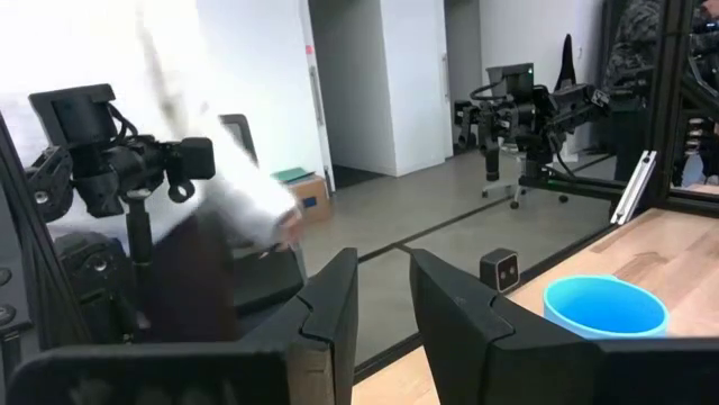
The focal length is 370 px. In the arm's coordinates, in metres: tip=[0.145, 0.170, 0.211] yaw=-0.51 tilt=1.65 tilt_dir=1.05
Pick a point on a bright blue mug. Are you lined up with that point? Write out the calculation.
Bright blue mug: pixel (608, 306)
Going straight down, the gripper lands: below the picture
Error right in the picture ≈ 0.197 m
Error up in the picture ≈ 0.188 m
Picture right, in the arm's axes = (cos(yaw), sin(yaw)) = (cos(-0.51), sin(-0.51)) = (0.873, -0.488)
Picture up, in the arm's axes = (-sin(yaw), cos(yaw)) = (0.488, 0.873)
Move = error right * picture right + error up * picture up = 0.197 * (0.873, -0.488) + 0.188 * (0.488, 0.873) = (0.264, 0.068) m
Target = tip + move = (0.145, 0.170) + (0.264, 0.068) = (0.409, 0.238) m
Distance to move = sqrt(0.264^2 + 0.068^2) = 0.273 m
Lined up (within 0.02 m)? 0.273 >= 0.02, so no
